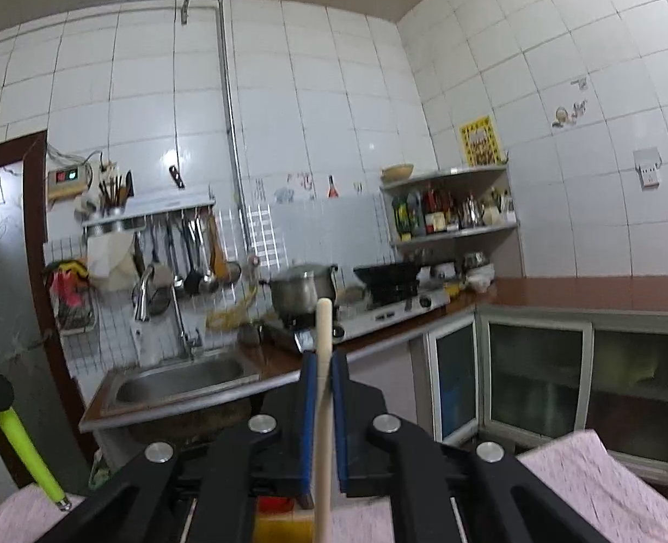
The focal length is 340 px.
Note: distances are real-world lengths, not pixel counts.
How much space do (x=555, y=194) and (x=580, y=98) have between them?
21.47 inches

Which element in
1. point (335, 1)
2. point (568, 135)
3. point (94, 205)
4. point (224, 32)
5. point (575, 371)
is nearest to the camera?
point (575, 371)

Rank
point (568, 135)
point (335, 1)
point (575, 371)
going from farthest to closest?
point (335, 1), point (568, 135), point (575, 371)

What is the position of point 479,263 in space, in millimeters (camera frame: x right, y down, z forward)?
(854, -47, 1837)

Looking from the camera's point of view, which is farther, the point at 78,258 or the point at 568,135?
the point at 568,135

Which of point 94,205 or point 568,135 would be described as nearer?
point 94,205

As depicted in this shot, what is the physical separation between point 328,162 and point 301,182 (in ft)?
0.681

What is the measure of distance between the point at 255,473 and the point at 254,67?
1.927 m

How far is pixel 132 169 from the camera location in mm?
1261

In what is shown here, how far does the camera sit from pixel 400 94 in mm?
2043

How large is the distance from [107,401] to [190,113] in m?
1.315

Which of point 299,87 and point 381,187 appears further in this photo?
point 381,187

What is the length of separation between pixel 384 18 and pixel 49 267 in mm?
2666

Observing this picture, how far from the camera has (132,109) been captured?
4.084 feet

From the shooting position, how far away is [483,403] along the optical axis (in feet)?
4.612

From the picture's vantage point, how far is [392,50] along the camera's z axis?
204.4 cm

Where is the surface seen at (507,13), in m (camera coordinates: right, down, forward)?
(1.029, -1.497, 1.316)

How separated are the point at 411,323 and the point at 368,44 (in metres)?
1.899

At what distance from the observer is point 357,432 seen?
0.251 feet

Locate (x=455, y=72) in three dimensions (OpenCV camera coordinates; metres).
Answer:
(0.806, -1.292, 1.798)

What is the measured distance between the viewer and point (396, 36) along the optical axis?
2084 millimetres

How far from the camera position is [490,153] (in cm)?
176.7

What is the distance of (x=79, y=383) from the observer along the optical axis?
1.112 metres
